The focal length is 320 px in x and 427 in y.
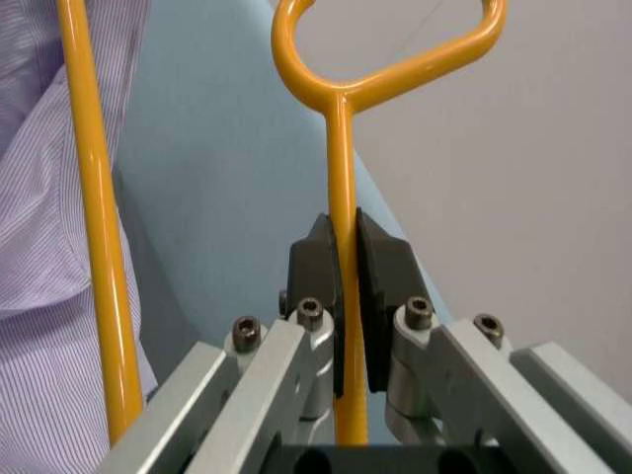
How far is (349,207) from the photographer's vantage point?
0.136 m

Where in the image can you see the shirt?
(49, 246)

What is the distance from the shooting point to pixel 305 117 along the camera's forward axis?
544 mm

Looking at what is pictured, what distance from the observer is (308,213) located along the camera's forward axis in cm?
54.4

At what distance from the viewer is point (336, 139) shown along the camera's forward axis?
0.142 meters

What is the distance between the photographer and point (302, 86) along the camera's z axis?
14.9cm

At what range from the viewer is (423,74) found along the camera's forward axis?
0.496ft

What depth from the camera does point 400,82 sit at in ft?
0.491

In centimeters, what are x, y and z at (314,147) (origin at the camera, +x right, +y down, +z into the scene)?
(0.3, -11.3, 54.0)

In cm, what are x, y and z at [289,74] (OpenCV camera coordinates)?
(-1.1, -5.8, 15.2)

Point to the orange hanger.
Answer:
[342,178]

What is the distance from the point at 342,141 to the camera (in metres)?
0.142
